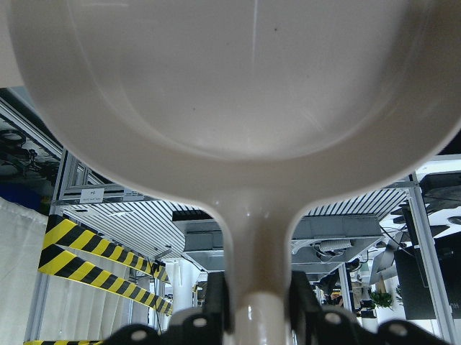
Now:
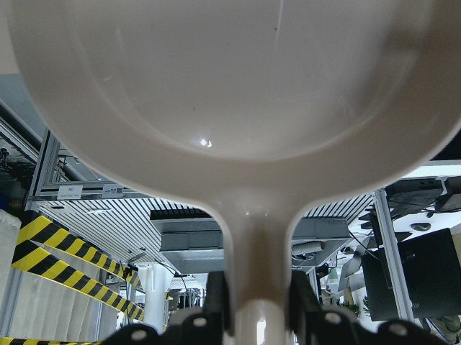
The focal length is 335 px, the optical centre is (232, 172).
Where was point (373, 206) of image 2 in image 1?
[407, 202]
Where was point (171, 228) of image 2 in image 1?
[194, 228]
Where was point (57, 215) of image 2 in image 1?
[81, 217]
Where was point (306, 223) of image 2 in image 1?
[334, 221]
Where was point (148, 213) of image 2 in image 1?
[171, 214]
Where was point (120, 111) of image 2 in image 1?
[87, 165]
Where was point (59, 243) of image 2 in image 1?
[84, 245]
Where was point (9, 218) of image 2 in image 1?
[39, 218]
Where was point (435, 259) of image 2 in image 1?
out of view
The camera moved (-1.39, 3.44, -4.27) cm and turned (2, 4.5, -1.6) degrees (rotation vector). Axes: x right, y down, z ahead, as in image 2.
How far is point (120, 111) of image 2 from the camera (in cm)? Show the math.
Same point in image 1: (87, 165)
Lens distortion: small
With the camera's turn undone = (87, 165) rotated by (-2, -4.5, 1.6) degrees = (55, 172)
Parallax in x = 55 - 120 = -65 px
Pixels from centre = 55 - 232 = -177 px
Depth = (focal length * move right - pixels from centre * move ahead) / parallax = (335 * (-1.39) - (-177) * (-4.27)) / (-65) = (-465.65 - 755.79) / (-65) = -1221.44 / (-65) = 18.8 cm
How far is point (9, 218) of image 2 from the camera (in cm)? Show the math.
Same point in image 1: (39, 218)
Lens distortion: small
With the camera's turn undone = (39, 218) rotated by (-2, -4.5, 1.6) degrees = (0, 227)
Parallax in x = 0 - 9 = -9 px, too small to triangulate
Depth by eye ≈ 185.2 cm
